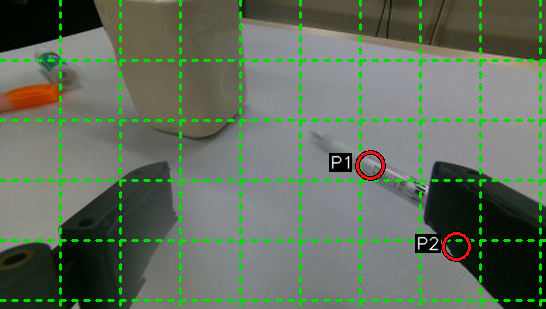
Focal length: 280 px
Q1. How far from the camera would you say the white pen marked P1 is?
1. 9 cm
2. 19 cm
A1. 2.

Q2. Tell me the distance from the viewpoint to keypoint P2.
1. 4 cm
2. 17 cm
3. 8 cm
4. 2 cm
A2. 3.

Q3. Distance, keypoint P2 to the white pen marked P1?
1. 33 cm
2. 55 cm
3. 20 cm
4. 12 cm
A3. 4.

